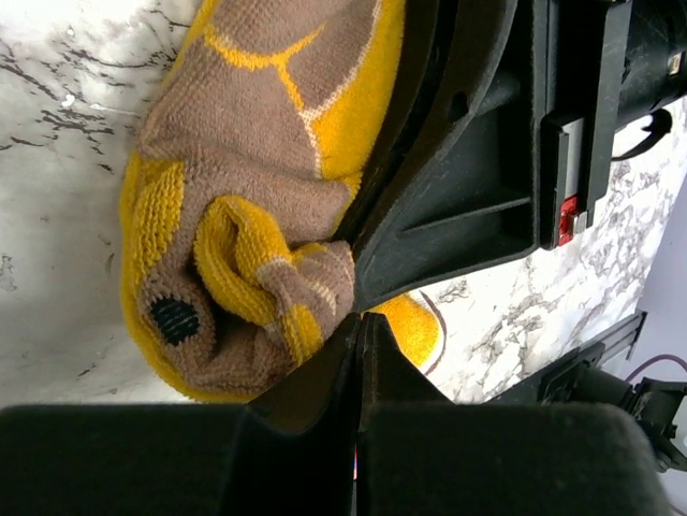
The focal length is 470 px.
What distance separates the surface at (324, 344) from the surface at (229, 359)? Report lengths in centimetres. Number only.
3.1
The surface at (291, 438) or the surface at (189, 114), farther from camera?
surface at (189, 114)
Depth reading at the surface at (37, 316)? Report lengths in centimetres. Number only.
12.8
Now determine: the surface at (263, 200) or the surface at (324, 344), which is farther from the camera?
surface at (263, 200)
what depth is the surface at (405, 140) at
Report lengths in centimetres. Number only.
15.7
